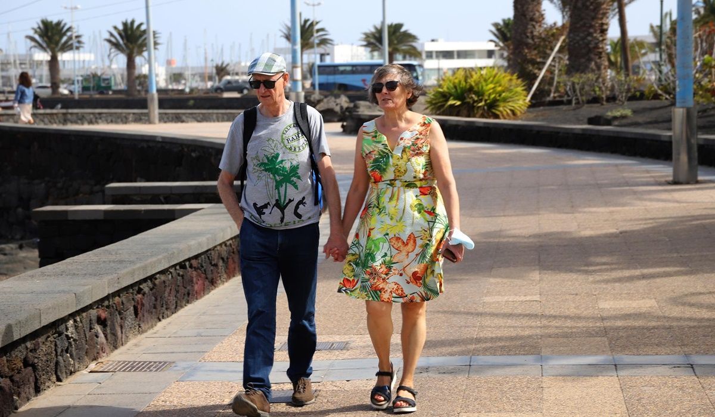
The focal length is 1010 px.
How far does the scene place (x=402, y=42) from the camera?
253ft

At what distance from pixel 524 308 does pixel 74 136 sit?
2289 cm

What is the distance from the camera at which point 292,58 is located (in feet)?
93.5

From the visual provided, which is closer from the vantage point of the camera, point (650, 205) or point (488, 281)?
point (488, 281)

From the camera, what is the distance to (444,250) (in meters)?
4.71

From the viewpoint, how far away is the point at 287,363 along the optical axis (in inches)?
233

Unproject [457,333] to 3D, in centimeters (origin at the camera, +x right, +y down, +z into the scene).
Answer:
(63, 78, 632)

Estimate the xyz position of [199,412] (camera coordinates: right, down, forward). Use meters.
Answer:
(-0.77, 0.99, 4.93)

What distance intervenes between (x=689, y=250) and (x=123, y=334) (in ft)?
16.1

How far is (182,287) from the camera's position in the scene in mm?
7809

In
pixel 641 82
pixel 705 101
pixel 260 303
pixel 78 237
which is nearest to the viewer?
pixel 260 303

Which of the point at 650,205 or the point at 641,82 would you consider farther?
the point at 641,82

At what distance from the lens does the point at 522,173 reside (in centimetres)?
1576

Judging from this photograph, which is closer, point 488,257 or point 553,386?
point 553,386

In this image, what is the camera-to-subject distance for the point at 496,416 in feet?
15.1

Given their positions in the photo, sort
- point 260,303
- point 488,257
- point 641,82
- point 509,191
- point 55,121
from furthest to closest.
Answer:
point 55,121 > point 641,82 > point 509,191 > point 488,257 > point 260,303

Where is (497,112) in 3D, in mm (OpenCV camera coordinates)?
(3614, -2471, 26031)

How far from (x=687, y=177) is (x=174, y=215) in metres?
6.85

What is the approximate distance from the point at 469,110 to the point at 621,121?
551 centimetres

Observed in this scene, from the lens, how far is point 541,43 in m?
32.7

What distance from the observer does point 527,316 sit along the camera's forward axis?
667cm

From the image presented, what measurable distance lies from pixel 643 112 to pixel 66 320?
19132 mm

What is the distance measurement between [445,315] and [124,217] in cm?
482
